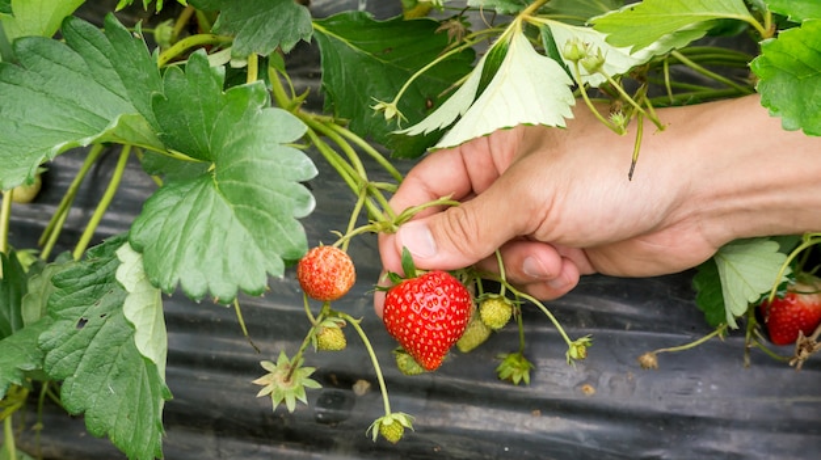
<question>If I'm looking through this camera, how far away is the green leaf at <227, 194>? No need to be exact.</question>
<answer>18 in.</answer>
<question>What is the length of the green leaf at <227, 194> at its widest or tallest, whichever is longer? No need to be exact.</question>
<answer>3 in.</answer>
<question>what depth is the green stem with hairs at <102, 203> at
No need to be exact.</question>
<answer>24 in.</answer>
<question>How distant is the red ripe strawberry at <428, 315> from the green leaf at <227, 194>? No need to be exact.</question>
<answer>4 in.</answer>
